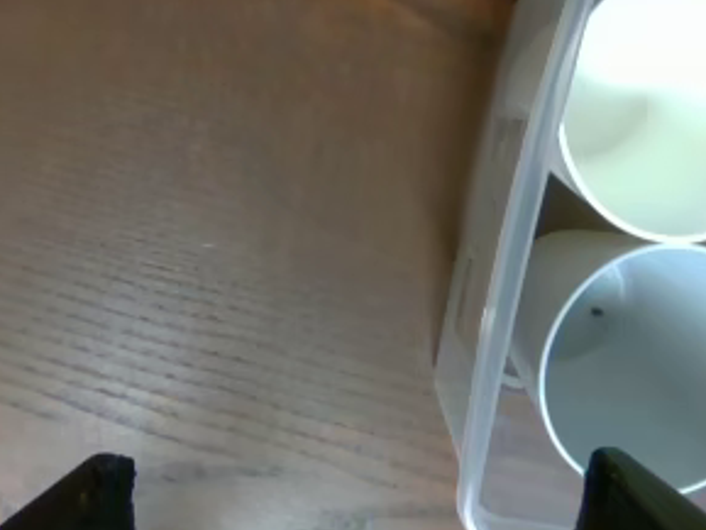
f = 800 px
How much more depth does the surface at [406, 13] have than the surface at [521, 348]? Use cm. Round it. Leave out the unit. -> 5
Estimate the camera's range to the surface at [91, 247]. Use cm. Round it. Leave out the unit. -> 30
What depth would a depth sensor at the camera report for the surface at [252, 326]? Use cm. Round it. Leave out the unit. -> 31
